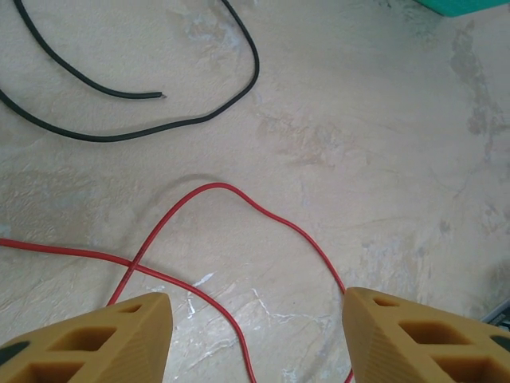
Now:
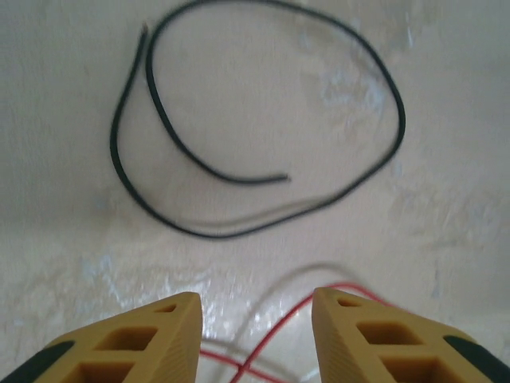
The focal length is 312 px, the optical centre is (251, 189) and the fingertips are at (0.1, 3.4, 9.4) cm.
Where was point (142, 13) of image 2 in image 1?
out of view
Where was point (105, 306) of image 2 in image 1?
out of view
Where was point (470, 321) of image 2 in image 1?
[334, 226]
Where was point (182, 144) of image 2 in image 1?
[54, 54]
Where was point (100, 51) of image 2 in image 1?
out of view
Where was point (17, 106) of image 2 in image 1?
out of view
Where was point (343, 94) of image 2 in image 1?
[205, 33]
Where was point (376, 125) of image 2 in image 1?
[236, 61]
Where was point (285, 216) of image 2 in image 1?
[164, 129]
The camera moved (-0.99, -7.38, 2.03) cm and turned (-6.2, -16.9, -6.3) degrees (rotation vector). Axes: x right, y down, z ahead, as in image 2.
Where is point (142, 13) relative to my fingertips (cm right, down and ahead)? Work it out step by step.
Match in image 1: out of view, so can't triangulate
Depth ~ 14.5 cm
Right of the camera ~ -5.2 cm
Down from the camera ~ -8.3 cm
Offset = (right, down, depth) - fingertips = (-5.2, -8.3, 14.5) - (0.1, 3.4, 9.4) = (-5.3, -11.7, 5.1) cm
Between the fingers? no
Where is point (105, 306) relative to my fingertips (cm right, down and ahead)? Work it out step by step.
Match in image 1: out of view, so can't triangulate
Depth ~ 14.8 cm
Right of the camera = (x - centre x) * depth / focal length = (105 - 251) * 14.8 / 312 = -6.9 cm
Down from the camera = (y - centre y) * depth / focal length = (306 - 189) * 14.8 / 312 = 5.6 cm
Offset = (right, down, depth) - fingertips = (-6.9, 5.6, 14.8) - (0.1, 3.4, 9.4) = (-7.0, 2.2, 5.4) cm
Between the fingers? no
